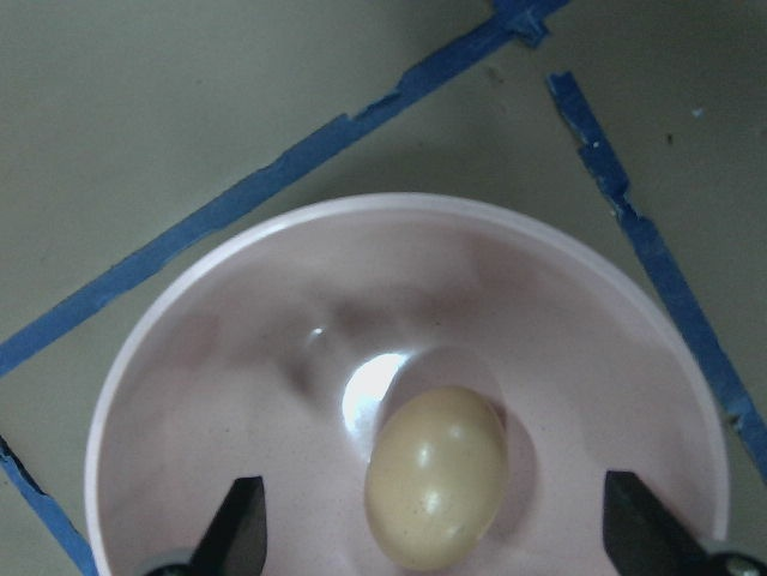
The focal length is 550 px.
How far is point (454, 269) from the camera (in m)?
0.166
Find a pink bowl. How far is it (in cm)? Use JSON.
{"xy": [240, 359], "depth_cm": 17.1}
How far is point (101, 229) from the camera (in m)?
0.187
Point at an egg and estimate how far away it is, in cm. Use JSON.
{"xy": [435, 473], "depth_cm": 15.8}
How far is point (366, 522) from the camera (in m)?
0.196
